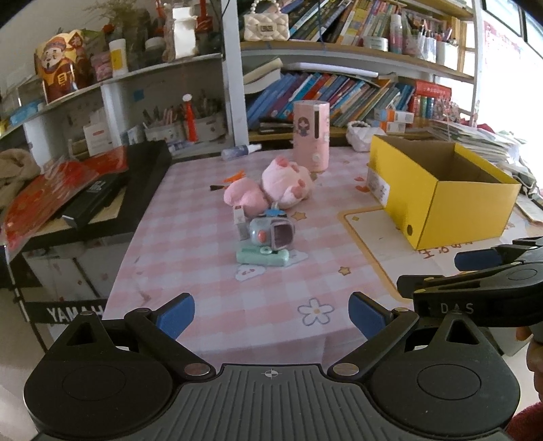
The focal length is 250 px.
please estimate depth for the spot at pixel [89, 398] 39 mm
What is the distance between the pink cylinder at [311, 136] and the spot at pixel [89, 398], measured point to point? 561 mm
how far is it the spot at pixel [448, 200] to the spot at pixel [480, 232] 138 mm
